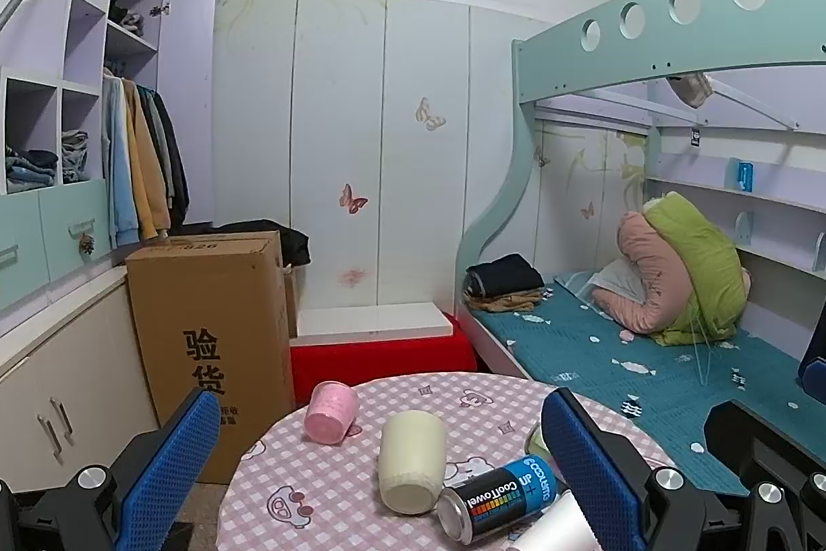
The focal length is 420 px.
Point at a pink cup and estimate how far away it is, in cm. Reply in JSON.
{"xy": [333, 408], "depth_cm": 51.5}
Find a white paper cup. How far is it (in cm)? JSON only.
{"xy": [561, 539], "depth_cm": 28.5}
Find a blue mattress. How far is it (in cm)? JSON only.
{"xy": [569, 344], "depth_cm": 140.1}
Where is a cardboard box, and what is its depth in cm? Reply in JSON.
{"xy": [209, 298], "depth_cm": 108.9}
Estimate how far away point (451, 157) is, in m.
1.836
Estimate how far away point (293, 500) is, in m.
0.412
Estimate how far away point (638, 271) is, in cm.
152.5
